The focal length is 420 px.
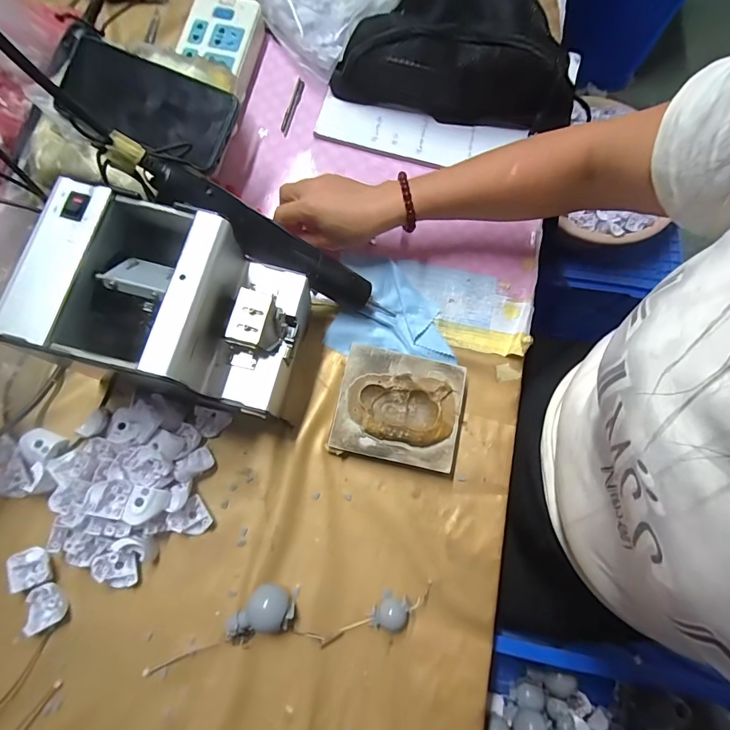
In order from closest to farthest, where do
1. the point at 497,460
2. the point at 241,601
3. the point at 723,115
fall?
the point at 723,115
the point at 241,601
the point at 497,460

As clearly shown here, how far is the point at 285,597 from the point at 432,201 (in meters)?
0.38

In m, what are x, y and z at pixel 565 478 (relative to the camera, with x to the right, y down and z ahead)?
(0.168, 0.095, 0.357)

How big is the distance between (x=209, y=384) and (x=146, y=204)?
0.14 m

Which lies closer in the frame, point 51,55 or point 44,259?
point 44,259

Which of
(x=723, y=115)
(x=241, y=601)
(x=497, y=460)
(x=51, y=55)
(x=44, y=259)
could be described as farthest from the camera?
(x=51, y=55)

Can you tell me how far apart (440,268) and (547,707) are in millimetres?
501

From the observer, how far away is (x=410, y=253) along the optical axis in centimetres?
47.2

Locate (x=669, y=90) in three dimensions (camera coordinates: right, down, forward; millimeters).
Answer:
(1457, -1313, 2030)

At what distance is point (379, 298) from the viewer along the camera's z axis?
453 millimetres

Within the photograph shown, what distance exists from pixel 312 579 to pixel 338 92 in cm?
55.7

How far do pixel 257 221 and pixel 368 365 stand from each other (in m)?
0.17

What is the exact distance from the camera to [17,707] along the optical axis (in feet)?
1.16

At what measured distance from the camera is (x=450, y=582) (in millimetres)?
393

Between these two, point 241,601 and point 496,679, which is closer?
point 241,601

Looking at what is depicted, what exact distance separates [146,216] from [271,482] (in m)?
0.25

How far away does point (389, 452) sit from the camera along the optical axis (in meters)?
0.39

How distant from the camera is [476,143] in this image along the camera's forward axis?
0.52m

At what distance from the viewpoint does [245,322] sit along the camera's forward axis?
0.34m

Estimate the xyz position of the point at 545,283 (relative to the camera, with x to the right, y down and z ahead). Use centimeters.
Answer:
(40.2, -18.1, 94.4)

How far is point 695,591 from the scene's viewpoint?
197 millimetres

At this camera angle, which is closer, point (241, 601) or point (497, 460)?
point (241, 601)

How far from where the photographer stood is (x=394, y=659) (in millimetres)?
373
